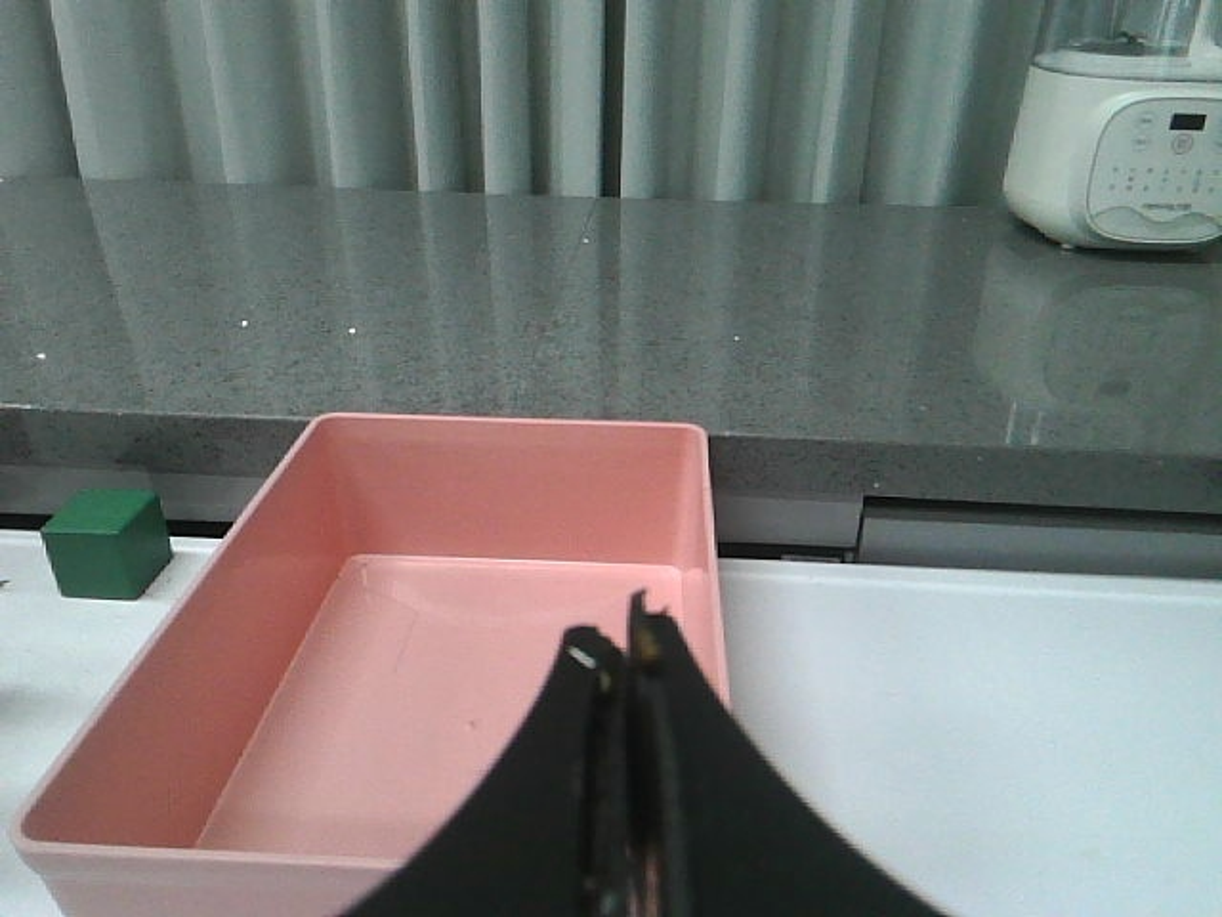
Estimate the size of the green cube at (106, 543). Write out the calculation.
Actual size ≈ 6.6 cm
Edge pixels: (106, 490), (106, 597)
Size in pixels = 597 - 490 = 107 px
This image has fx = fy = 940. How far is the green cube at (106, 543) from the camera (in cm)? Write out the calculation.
Distance = focal length × actual size / size in pixels = 940 × 6.6 / 107 = 58.0 cm
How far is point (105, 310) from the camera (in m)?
0.760
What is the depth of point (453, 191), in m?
1.162
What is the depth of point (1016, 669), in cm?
53.5
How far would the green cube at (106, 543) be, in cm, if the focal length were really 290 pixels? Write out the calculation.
Distance = focal length × actual size / size in pixels = 290 × 6.6 / 107 = 17.9 cm
